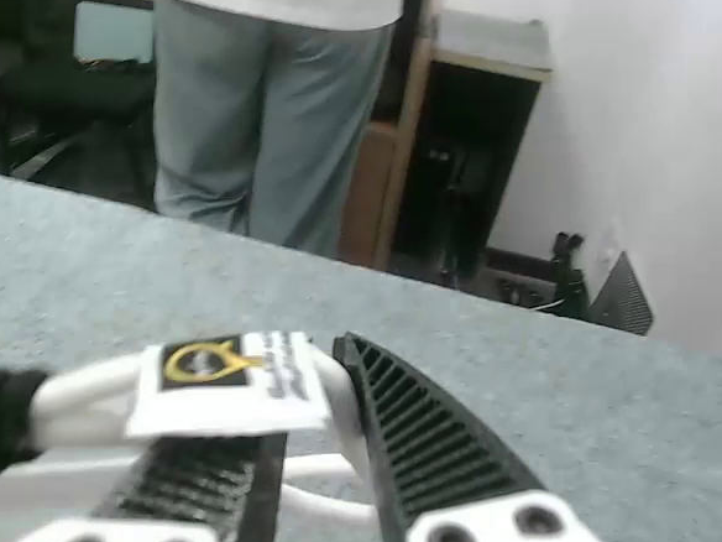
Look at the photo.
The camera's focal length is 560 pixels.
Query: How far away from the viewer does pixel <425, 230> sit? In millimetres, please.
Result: 1607
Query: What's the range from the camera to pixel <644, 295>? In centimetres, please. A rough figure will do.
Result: 122
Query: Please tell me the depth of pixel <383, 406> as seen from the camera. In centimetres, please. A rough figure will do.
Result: 11
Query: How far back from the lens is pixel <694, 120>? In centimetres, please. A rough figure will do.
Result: 113
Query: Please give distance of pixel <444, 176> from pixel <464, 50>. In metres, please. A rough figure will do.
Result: 0.34
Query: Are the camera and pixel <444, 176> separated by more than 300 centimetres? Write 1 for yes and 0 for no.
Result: 0
